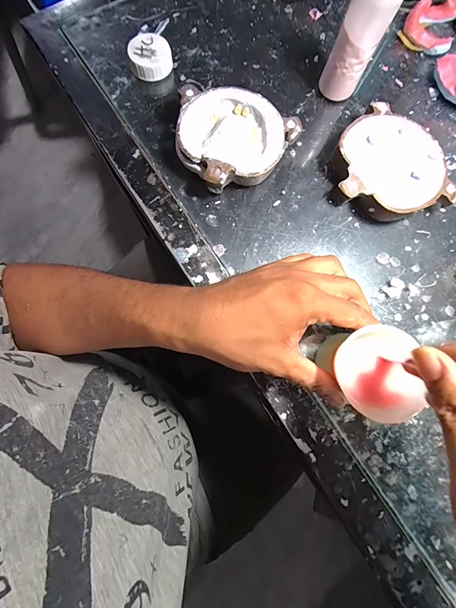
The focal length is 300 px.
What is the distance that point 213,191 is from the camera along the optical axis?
269 millimetres

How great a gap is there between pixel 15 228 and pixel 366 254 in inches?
54.12

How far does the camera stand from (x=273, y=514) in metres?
0.967

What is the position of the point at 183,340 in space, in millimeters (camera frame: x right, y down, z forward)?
(-33, 24, 217)

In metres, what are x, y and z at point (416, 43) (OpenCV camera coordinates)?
(0.205, -0.287, 0.304)

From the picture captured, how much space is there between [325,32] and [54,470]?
481mm

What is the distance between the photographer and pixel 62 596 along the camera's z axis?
0.163 metres

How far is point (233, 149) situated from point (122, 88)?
146mm

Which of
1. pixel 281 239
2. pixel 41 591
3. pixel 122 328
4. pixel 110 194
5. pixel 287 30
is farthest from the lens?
pixel 110 194

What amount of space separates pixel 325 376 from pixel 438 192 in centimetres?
19.2

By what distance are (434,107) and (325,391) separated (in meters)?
0.319

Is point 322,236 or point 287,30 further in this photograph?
point 287,30

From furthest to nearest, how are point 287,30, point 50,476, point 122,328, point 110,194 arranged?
point 110,194, point 287,30, point 122,328, point 50,476

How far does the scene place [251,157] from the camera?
25.7 centimetres

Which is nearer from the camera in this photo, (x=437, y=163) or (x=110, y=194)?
(x=437, y=163)

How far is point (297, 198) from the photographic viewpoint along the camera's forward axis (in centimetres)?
27.9

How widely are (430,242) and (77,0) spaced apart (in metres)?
0.459

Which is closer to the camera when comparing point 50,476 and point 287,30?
point 50,476

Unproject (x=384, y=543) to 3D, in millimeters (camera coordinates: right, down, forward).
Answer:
(116, 177, 243)

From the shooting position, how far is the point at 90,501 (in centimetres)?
21.0

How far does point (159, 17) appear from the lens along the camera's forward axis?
11.56 inches

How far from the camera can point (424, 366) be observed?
156 mm

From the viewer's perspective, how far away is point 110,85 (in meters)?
0.284
